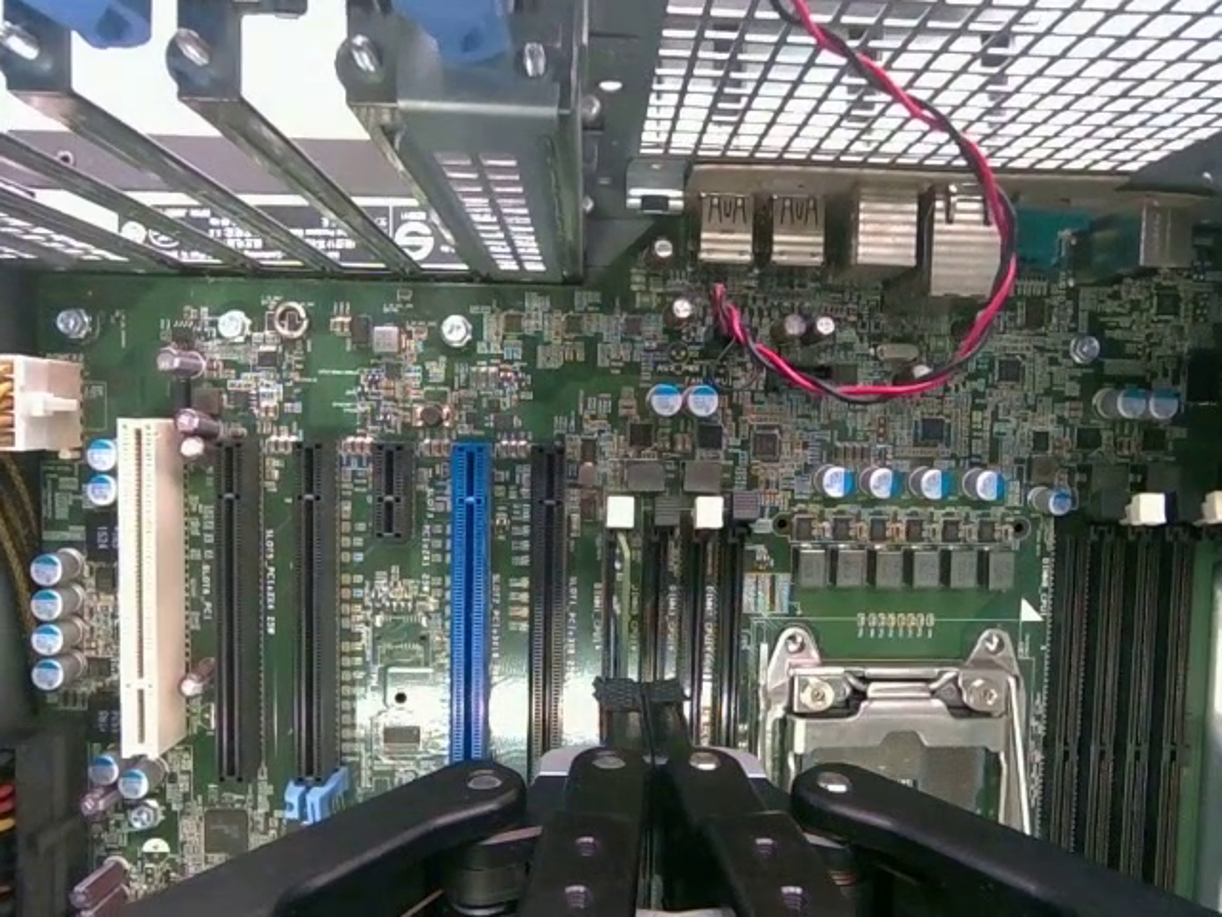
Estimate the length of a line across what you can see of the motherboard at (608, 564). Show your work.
Physical size ≈ 30.6 cm
Edge pixels: (84, 585), (1209, 541)
Size in the image = √((1209 − 84)² + (585 − 541)²) = 1126 px
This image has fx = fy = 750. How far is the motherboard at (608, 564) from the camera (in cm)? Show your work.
Distance from the camera = focal length × physical size / size in the image = 750 × 30.6 / 1126 = 20.4 cm
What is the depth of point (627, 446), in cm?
20.3
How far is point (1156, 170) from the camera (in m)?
0.164
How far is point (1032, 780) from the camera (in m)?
0.209
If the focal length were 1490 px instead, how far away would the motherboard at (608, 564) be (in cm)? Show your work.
Distance from the camera = focal length × physical size / size in the image = 1490 × 30.6 / 1126 = 40.5 cm
